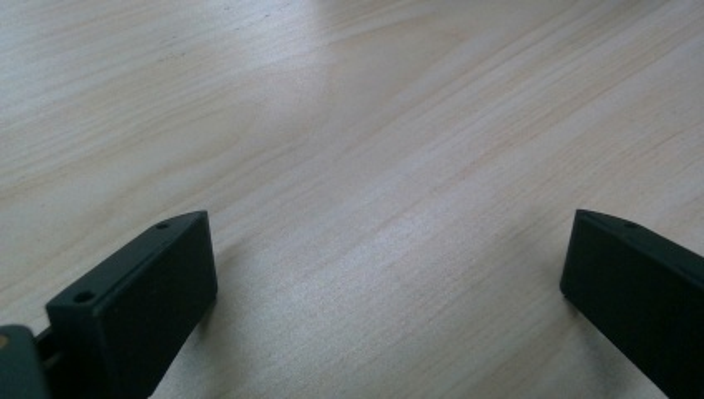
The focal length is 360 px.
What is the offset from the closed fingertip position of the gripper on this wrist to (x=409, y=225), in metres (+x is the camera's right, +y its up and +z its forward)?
(0.006, 0.000, -0.014)

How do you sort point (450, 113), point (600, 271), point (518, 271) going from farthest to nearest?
point (450, 113) > point (518, 271) > point (600, 271)

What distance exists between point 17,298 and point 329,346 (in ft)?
0.261

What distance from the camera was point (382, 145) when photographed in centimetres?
11.2

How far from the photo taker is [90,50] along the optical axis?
130mm

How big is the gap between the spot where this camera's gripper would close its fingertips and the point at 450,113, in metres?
0.042

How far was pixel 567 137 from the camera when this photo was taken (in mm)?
114

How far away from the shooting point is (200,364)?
83mm

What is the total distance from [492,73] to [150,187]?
11.8 centimetres

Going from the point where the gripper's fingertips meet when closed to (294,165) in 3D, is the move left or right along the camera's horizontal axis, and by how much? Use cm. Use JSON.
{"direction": "left", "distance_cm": 2.7}

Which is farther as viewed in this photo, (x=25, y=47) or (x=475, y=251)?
(x=25, y=47)

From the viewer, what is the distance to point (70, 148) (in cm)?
11.1

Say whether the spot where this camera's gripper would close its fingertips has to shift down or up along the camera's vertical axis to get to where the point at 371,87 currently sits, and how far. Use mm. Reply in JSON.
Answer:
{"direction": "up", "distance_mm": 46}

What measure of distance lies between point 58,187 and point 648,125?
18.4 cm

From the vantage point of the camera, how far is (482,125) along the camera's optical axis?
11.6cm

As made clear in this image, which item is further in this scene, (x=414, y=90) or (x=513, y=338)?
(x=414, y=90)

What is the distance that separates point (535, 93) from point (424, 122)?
0.041 meters

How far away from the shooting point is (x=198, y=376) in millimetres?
82

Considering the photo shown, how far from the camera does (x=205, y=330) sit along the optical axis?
8.6cm

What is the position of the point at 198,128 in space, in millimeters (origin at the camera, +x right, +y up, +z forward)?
(-49, 23, 115)

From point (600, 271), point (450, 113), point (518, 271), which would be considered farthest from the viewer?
point (450, 113)

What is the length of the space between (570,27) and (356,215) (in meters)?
0.115

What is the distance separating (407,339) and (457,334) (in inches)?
0.48

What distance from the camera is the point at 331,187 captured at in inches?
4.15

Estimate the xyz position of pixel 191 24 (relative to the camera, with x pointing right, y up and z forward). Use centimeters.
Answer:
(-6.2, 6.7, 13.7)

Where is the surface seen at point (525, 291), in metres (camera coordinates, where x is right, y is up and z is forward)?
(0.044, -0.023, 0.091)
